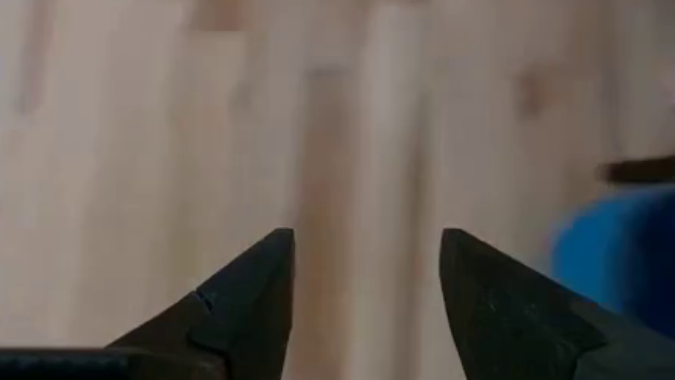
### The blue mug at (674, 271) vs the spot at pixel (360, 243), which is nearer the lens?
The blue mug at (674, 271).

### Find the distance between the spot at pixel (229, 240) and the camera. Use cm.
32.0cm.

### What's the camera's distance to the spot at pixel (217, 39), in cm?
33.0cm.

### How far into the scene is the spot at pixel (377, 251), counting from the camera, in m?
0.321m.

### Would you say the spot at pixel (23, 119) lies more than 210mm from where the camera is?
Yep.

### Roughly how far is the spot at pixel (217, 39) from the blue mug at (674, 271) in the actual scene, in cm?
29.4cm.

